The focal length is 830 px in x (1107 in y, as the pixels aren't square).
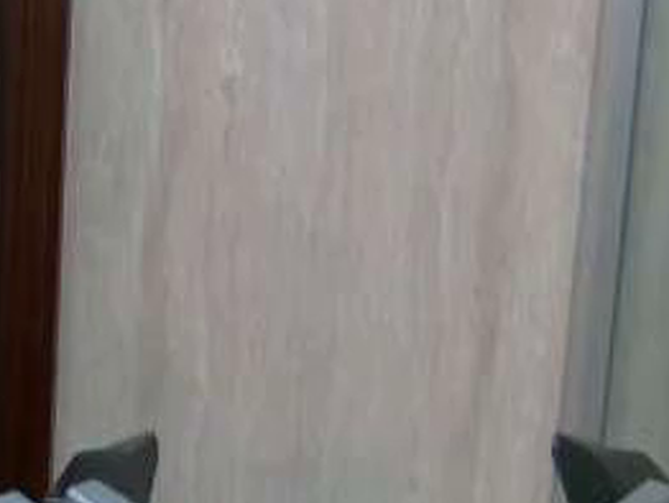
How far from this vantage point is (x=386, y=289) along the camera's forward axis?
2.751 feet

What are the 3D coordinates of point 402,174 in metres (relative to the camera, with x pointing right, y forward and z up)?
(0.068, 0.826, 0.059)

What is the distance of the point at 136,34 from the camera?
0.784 metres

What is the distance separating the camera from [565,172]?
84.3 centimetres

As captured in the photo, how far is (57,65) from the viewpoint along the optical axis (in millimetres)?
761

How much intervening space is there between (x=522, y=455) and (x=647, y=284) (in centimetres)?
18.2

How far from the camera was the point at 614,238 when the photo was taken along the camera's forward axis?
2.706ft

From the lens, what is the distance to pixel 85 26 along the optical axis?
0.778 metres

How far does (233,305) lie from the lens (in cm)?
82.5

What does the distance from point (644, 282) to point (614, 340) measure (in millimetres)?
55

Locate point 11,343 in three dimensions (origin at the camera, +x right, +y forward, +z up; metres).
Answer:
(-0.309, 0.790, -0.065)

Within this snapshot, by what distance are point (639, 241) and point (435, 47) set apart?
0.815 feet

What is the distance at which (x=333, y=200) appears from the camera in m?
0.822

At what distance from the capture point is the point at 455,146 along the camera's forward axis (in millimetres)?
829

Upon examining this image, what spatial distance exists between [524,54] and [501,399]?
265mm

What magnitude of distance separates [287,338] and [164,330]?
0.398ft

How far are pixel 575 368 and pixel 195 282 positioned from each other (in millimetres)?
388

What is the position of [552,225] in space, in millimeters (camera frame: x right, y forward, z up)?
(222, 849, 21)
